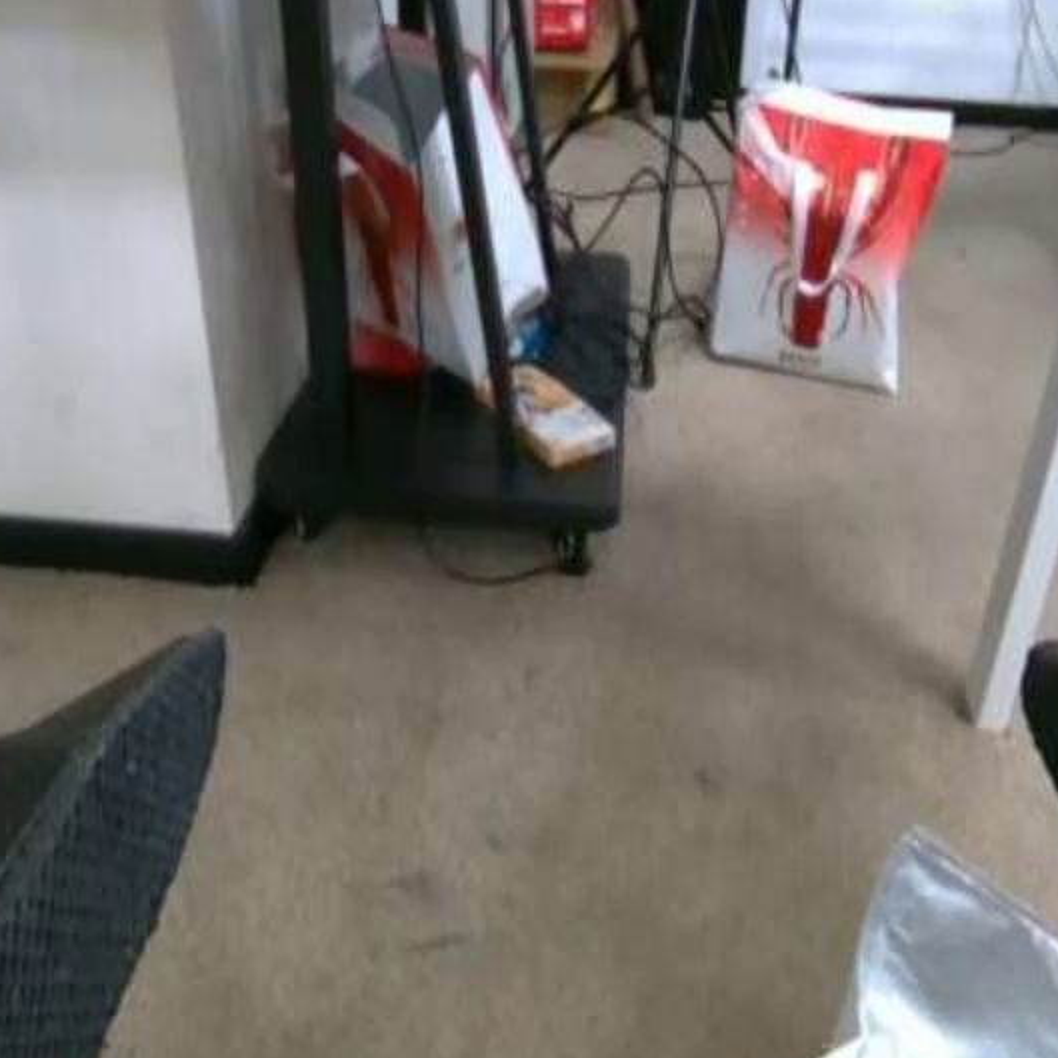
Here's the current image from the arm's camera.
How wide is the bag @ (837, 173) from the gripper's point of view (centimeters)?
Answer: 25.9
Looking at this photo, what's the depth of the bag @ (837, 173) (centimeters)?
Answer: 138.8
